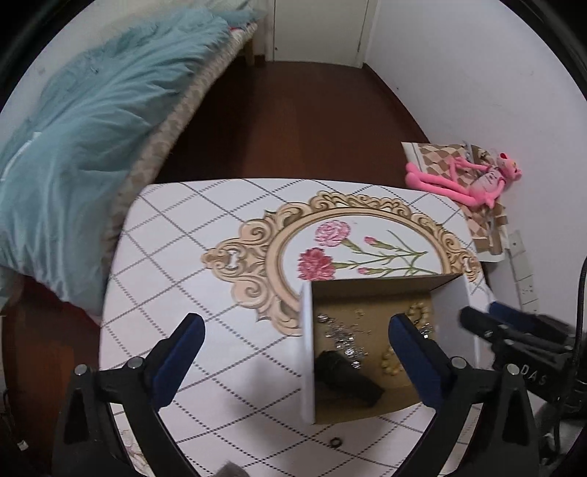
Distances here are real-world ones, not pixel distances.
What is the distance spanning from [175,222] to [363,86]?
73.58 inches

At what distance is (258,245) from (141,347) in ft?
0.643

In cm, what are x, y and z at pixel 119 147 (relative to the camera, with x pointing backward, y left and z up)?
(-25.3, 28.4, 16.4)

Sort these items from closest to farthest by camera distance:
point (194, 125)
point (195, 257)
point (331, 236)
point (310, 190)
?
1. point (195, 257)
2. point (331, 236)
3. point (310, 190)
4. point (194, 125)

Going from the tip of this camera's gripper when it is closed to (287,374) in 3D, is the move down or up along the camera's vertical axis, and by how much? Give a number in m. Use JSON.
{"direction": "down", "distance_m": 0.096}

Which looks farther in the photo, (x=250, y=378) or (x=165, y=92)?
(x=165, y=92)

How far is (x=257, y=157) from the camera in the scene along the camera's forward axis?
0.946m

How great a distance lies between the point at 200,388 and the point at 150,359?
172 mm

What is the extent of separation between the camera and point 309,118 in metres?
1.107

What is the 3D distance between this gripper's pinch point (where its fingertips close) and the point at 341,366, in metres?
0.089

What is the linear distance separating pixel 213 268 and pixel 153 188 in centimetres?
18.2

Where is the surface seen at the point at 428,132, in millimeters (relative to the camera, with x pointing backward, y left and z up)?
(-992, -761, 666)

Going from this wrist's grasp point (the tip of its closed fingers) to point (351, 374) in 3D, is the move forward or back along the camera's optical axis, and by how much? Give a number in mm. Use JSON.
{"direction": "forward", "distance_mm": 38}

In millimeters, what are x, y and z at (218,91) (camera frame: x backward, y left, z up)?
(-1241, 547, 1122)

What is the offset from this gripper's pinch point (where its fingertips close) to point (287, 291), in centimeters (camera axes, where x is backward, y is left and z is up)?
(-11.8, 0.8, -1.2)

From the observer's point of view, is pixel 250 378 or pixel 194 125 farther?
pixel 194 125

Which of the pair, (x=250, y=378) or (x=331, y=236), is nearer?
(x=250, y=378)

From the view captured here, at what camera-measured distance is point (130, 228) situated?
26.7 centimetres

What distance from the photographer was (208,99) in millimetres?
1183

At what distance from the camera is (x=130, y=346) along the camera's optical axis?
0.201m

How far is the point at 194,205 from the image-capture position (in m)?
0.289

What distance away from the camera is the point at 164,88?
0.335 metres

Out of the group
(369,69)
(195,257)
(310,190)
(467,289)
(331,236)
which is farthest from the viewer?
(369,69)

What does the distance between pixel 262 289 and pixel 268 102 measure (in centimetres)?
133.1

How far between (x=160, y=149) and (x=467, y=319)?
55.1 centimetres

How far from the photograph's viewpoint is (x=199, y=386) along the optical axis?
19.4 centimetres

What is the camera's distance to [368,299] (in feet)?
0.793
